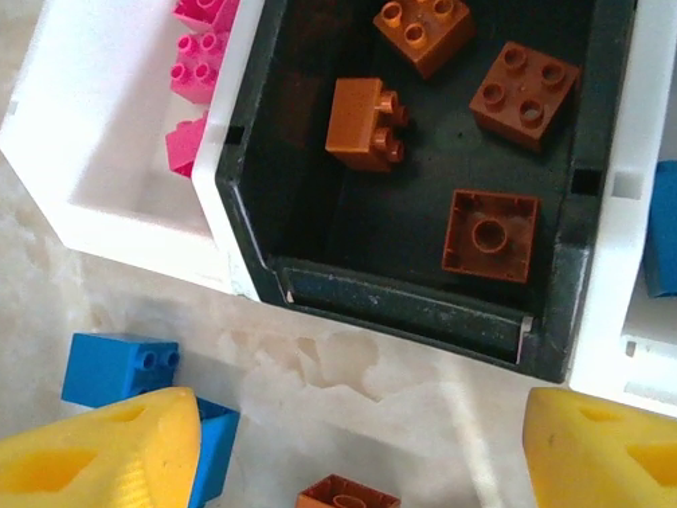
An arm moving in from the image's left side grabs the first object it reaches horizontally. Which is it, the orange-brown brick at column 429, row 24 or the pink lego at column 207, row 4?
the pink lego
Splitting the picture with one vertical line so the orange-brown brick at column 429, row 24 and the pink lego at column 207, row 4 land on different sides, which side gets the pink lego at column 207, row 4: left or right?
left
